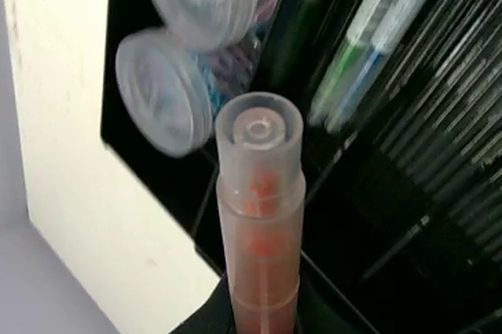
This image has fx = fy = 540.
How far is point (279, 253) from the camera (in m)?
0.10
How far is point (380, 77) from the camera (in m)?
0.22
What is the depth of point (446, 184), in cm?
22.4
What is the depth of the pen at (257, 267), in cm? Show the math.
Actual size ≈ 1.3 cm
Opposite edges: (226, 268), (299, 266)
Size in pixels = √((299 − 226)² + (268 − 266)²) = 73 px
Depth = focal length × actual size ÷ size in pixels = 540 × 1.3 ÷ 73 = 9.6 cm
